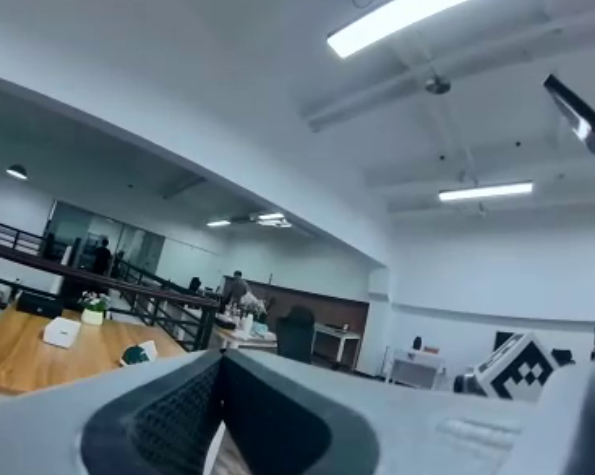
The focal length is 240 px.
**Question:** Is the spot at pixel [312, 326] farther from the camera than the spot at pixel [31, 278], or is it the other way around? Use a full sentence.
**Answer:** Comparing the spot at pixel [312, 326] with the spot at pixel [31, 278], the object at greater depth is the spot at pixel [31, 278].

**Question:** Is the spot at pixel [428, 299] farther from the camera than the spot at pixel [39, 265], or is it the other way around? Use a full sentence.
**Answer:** Comparing the spot at pixel [428, 299] with the spot at pixel [39, 265], the object at greater depth is the spot at pixel [428, 299].

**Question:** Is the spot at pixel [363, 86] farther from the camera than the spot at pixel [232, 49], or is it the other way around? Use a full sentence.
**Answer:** Comparing the spot at pixel [363, 86] with the spot at pixel [232, 49], the object at greater depth is the spot at pixel [363, 86].

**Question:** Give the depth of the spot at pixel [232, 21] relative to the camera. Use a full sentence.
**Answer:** Measured from the camera, the spot at pixel [232, 21] is 198 centimeters away.

